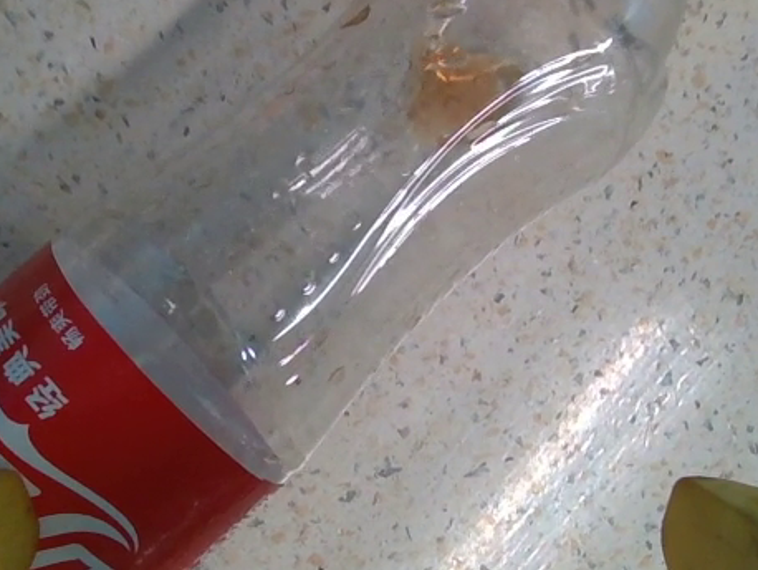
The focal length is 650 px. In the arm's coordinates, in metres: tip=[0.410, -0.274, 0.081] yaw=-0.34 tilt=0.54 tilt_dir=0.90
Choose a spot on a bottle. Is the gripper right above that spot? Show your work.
Bottle: at (171, 357)
Spot straight below the gripper: (298, 430)
Error right in the picture ~ -0.025 m
Error up in the picture ~ 0.022 m
Picture right, in the arm's axes = (cos(yaw), sin(yaw)) = (cos(-0.34), sin(-0.34)) = (0.943, -0.333)
Picture up, in the arm's axes = (-sin(yaw), cos(yaw)) = (0.333, 0.943)
Move = error right * picture right + error up * picture up = -0.025 * (0.943, -0.333) + 0.022 * (0.333, 0.943) = (-0.016, 0.029) m
New position = tip + move = (0.410, -0.274) + (-0.016, 0.029) = (0.394, -0.245) m
Length of the move = sqrt((-0.016)**2 + 0.029**2) = 0.033 m
Lined up (within 0.02 m)? 0.033 >= 0.02, so no
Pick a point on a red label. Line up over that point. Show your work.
Red label: at (27, 390)
Spot straight below the gripper: (298, 430)
Error right in the picture ~ -0.045 m
Error up in the picture ~ 0.017 m
Picture right, in the arm's axes = (cos(yaw), sin(yaw)) = (cos(-0.34), sin(-0.34)) = (0.943, -0.333)
Picture up, in the arm's axes = (-sin(yaw), cos(yaw)) = (0.333, 0.943)
Move = error right * picture right + error up * picture up = -0.045 * (0.943, -0.333) + 0.017 * (0.333, 0.943) = (-0.037, 0.031) m
New position = tip + move = (0.410, -0.274) + (-0.037, 0.031) = (0.373, -0.243) m
Length of the move = sqrt((-0.037)**2 + 0.031**2) = 0.048 m
Lined up to begin with (within 0.02 m)? 0.048 >= 0.02, so no
